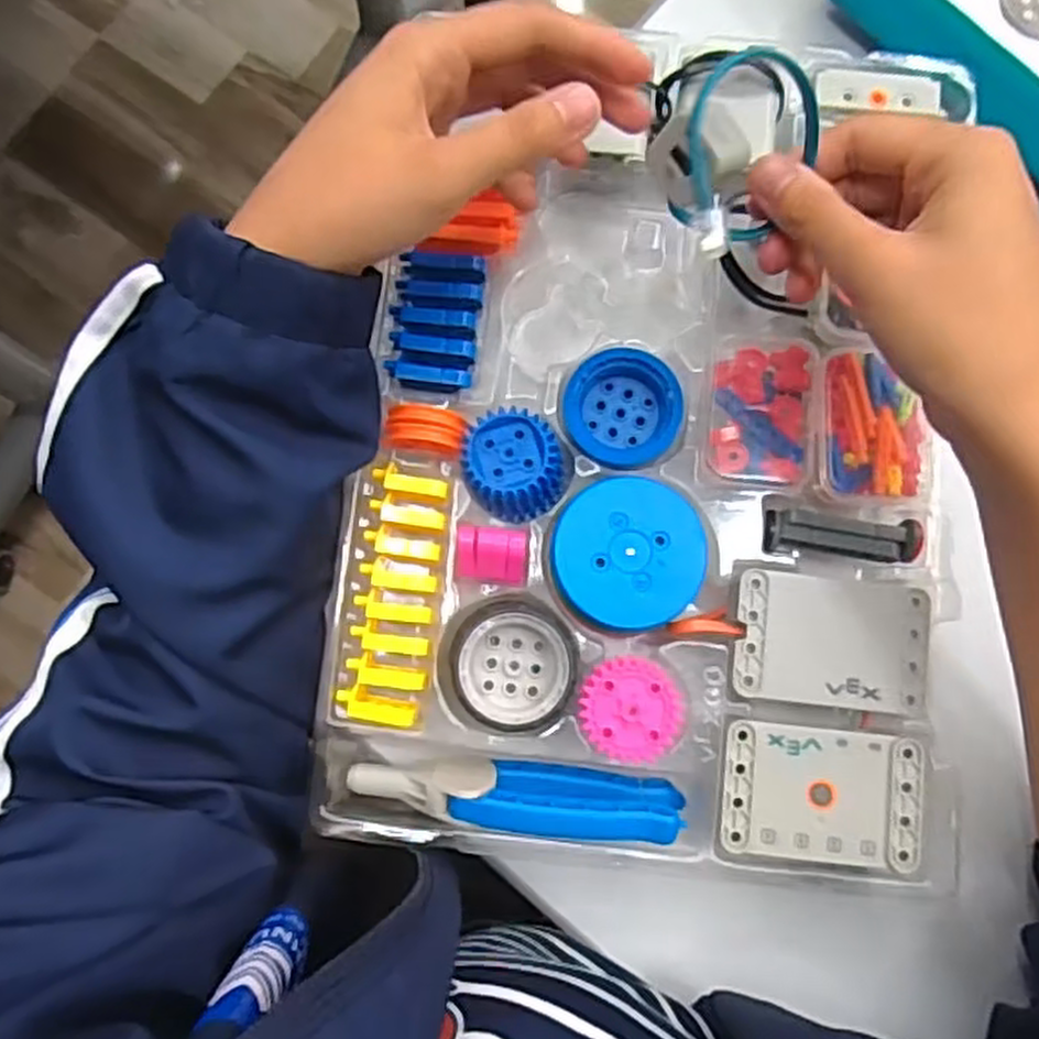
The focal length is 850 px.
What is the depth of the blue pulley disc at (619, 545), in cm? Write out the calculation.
Endpoints: (549, 552), (708, 552)
Actual size: about 6.4 cm
Size in the image = 708 - 549 = 159 px
Distance = focal length * actual size / size in the image = 850 * 6.4 / 159 = 34.2 cm
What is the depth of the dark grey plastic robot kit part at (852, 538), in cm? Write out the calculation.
Endpoints: (763, 527), (924, 541)
Actual size: about 6.6 cm
Size in the image = sqrt((924 - 763)^2 + (541 - 527)^2) = 162 px
Distance = focal length * actual size / size in the image = 850 * 6.6 / 162 = 34.6 cm
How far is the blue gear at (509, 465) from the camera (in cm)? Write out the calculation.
Endpoints: (513, 406), (513, 523)
Actual size: about 4.8 cm
Size in the image = 523 - 406 = 117 px
Distance = focal length * actual size / size in the image = 850 * 4.8 / 117 = 34.9 cm
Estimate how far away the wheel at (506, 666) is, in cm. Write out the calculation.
Endpoints: (513, 600), (513, 732)
Actual size: about 5.3 cm
Size in the image = 732 - 600 = 132 px
Distance = focal length * actual size / size in the image = 850 * 5.3 / 132 = 34.1 cm
